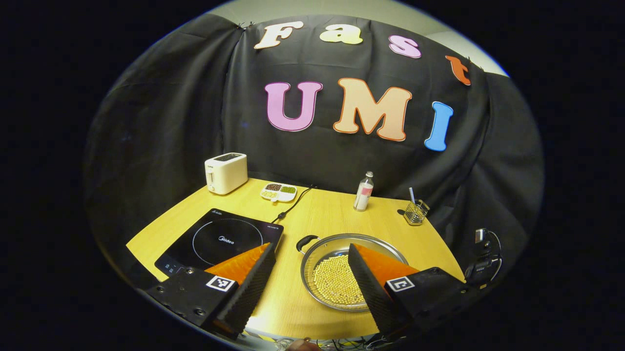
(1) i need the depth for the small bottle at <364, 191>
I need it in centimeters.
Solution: approx. 61.9 cm
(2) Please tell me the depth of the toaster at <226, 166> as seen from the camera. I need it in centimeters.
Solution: approx. 59.8 cm
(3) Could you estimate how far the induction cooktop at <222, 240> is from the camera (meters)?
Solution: approx. 0.329 m
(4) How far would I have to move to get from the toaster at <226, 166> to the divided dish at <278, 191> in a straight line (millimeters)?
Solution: approx. 272 mm
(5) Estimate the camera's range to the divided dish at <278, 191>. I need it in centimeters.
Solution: approx. 70.4 cm
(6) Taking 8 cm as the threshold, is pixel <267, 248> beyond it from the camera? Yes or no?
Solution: yes
